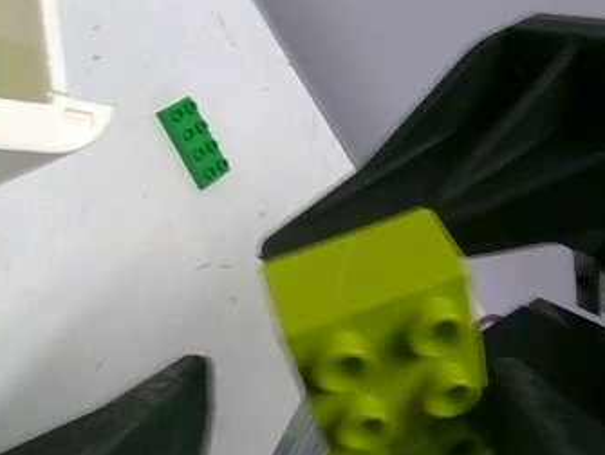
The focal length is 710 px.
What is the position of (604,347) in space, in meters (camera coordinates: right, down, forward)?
(0.077, 0.031, 0.173)

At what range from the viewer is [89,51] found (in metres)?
0.508

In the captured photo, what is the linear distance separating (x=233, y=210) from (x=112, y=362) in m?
0.167

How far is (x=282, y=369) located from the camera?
22.65 inches

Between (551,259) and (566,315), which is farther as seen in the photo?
(551,259)

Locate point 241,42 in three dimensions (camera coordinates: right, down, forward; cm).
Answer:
(-5.1, -15.7, 63.2)

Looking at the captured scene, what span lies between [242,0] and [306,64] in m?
0.092

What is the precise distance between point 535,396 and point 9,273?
373mm

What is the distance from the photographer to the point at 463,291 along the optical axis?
4.42 inches

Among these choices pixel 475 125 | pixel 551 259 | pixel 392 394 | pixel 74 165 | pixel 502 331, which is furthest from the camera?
pixel 551 259

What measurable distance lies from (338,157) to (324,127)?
3.2cm

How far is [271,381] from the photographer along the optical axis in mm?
563

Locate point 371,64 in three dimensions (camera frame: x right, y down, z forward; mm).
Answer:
(69, -160, 713)

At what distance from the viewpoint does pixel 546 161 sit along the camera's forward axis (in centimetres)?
14.0

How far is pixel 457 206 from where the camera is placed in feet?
0.433

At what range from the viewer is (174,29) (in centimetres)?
57.5

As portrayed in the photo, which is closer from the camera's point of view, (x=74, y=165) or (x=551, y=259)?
(x=74, y=165)

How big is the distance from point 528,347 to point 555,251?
0.630 meters

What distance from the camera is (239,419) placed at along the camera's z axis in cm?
52.8

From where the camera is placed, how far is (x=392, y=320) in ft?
0.369

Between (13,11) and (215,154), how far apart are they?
0.346 metres

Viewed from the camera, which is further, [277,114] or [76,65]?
[277,114]

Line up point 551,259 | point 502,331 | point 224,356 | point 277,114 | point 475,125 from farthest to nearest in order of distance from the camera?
point 551,259
point 277,114
point 224,356
point 502,331
point 475,125
